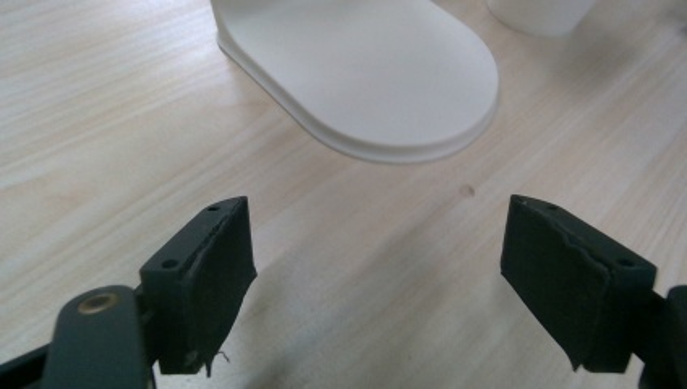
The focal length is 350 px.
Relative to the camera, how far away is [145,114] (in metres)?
0.159

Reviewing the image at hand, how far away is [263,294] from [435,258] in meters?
0.065

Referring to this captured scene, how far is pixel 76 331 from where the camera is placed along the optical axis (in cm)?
5.4

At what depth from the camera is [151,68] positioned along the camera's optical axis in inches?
6.82

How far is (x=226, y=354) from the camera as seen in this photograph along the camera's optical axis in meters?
0.114

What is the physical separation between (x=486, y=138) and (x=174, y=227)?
141 mm

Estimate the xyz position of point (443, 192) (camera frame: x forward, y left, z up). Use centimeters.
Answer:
(14.9, -4.2, 0.1)

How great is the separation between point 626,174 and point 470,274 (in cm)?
9.5

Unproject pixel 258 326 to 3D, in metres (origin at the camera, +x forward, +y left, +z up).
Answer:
(0.118, 0.029, -0.044)

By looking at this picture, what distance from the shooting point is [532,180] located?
155 millimetres

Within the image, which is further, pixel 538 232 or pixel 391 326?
pixel 391 326

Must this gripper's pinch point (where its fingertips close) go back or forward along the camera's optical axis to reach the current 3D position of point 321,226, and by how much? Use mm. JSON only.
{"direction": "forward", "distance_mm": 25}

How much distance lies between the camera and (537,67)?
0.192 meters

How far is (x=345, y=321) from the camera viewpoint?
0.397 feet

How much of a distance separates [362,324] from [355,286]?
14 millimetres

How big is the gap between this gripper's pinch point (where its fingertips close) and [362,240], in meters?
0.025

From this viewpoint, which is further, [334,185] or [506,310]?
[334,185]

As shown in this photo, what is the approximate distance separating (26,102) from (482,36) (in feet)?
0.762

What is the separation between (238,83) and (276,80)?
0.022 m

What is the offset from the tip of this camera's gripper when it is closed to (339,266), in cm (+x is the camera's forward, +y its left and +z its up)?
(1.7, 1.1, -1.9)

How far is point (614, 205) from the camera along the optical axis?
0.151 m

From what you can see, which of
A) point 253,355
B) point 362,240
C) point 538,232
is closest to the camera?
point 538,232

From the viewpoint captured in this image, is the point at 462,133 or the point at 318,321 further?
the point at 462,133

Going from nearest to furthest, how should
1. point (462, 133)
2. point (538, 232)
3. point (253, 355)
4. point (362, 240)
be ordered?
point (538, 232), point (253, 355), point (362, 240), point (462, 133)

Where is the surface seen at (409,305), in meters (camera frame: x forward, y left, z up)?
(0.125, -0.023, -0.039)

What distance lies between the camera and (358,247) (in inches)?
5.31

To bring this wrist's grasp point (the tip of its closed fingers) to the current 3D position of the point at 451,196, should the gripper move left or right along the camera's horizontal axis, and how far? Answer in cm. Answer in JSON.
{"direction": "right", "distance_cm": 3.6}
